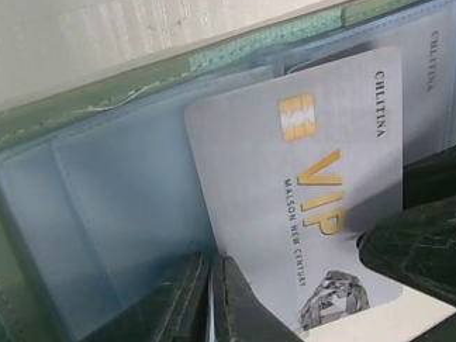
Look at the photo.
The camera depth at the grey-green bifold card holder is 0.122 m.
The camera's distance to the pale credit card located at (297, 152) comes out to 0.138 m.
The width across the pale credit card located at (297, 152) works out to 0.055 m.
